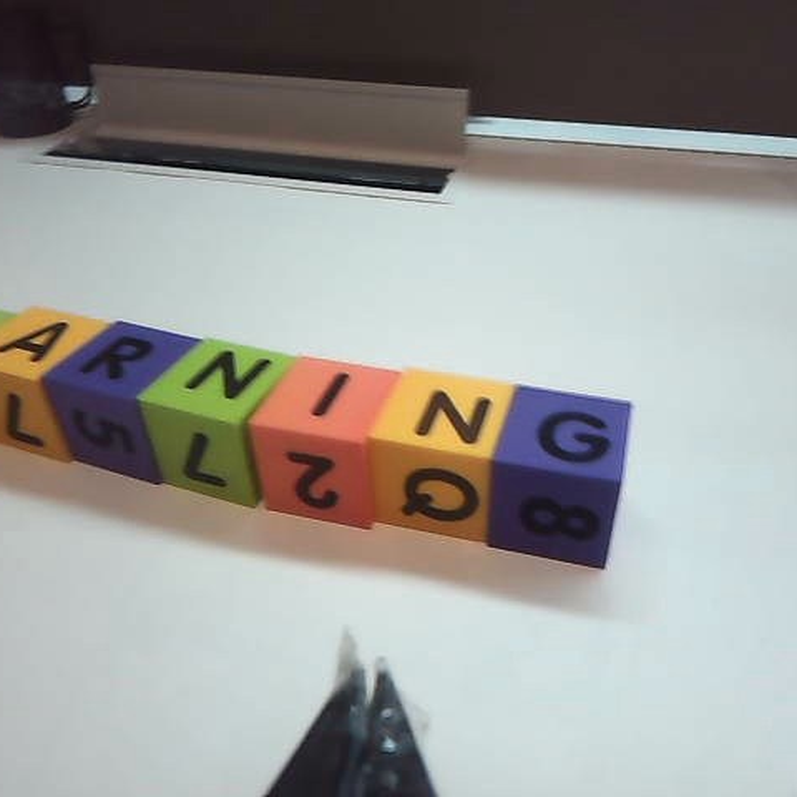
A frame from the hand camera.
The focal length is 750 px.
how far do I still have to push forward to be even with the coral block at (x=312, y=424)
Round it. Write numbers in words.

nineteen centimetres

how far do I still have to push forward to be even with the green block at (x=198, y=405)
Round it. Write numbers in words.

twenty centimetres

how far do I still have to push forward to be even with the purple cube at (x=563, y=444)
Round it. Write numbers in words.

eighteen centimetres

